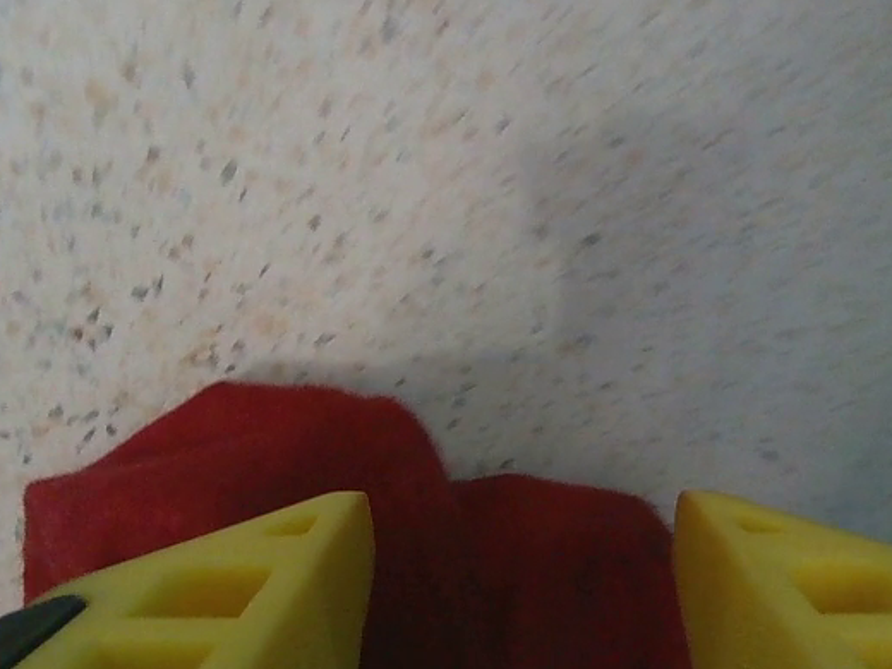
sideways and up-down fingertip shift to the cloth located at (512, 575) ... Left by 2 mm / down by 58 mm.
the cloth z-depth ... 154 mm.
